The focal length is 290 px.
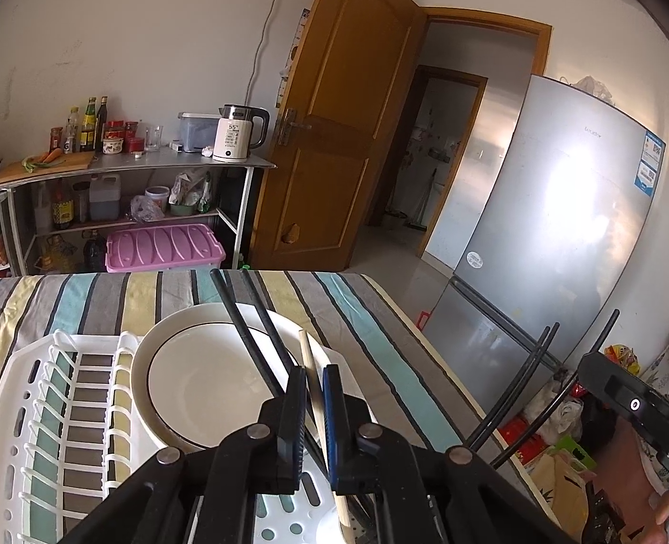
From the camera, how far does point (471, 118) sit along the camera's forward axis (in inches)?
89.11

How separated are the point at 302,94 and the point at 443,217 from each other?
2001 millimetres

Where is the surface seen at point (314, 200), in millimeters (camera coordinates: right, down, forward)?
(-109, -397, 1580)

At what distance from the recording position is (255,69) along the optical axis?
1.260 meters

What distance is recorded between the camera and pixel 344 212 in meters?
1.789

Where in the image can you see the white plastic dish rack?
(35, 422)

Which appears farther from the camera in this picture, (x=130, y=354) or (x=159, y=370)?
(x=130, y=354)

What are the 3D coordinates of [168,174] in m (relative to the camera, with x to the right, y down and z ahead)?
(-0.826, -0.516, 1.249)

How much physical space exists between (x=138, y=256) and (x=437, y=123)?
3.545 metres

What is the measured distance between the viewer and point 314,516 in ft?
0.554

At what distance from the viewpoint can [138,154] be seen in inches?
36.83

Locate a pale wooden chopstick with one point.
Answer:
(309, 363)

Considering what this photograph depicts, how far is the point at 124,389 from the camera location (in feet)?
0.638

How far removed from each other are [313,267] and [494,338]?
126.0 cm

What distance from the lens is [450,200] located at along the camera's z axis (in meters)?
2.627

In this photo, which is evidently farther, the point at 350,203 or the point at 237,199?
the point at 350,203

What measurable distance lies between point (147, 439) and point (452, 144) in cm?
388.6

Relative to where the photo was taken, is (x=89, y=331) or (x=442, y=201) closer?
(x=89, y=331)

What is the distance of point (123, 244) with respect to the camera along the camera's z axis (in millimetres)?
1046
